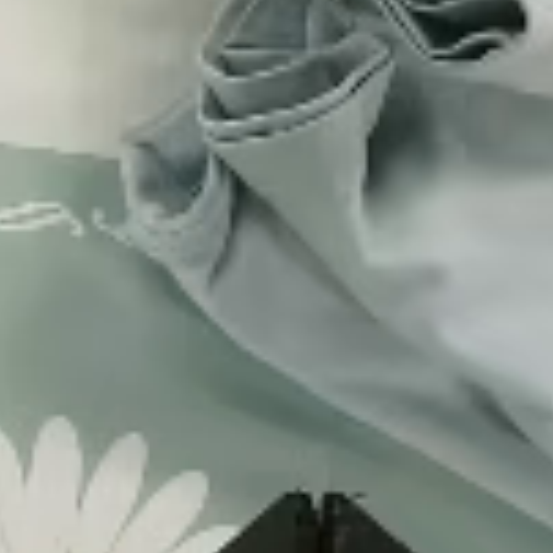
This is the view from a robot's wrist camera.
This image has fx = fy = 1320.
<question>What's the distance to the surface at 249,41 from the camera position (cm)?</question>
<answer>about 38.1cm</answer>
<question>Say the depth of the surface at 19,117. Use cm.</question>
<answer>about 35.5cm</answer>
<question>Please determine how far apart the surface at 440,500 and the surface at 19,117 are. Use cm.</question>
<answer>about 16.9cm</answer>
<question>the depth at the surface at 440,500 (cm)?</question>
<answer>about 40.1cm</answer>
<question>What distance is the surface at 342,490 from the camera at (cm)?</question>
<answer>about 38.7cm</answer>
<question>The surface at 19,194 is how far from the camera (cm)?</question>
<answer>about 35.3cm</answer>
